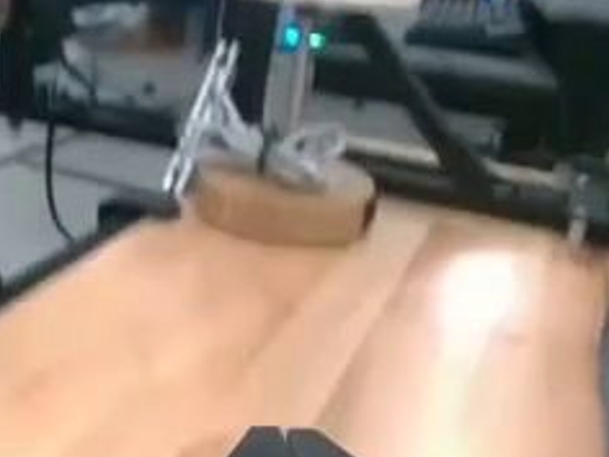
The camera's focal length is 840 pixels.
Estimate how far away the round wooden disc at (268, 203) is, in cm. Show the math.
Actual size: about 14.1 cm
Edges: (192, 202), (375, 206)
Size in pixels = sqrt((375 - 192)^2 + (206 - 202)^2) = 183 px
Distance = focal length * actual size / size in pixels = 840 * 14.1 / 183 = 64.7 cm
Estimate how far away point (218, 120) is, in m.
0.665
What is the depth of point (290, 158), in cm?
62.6
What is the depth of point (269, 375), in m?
0.451
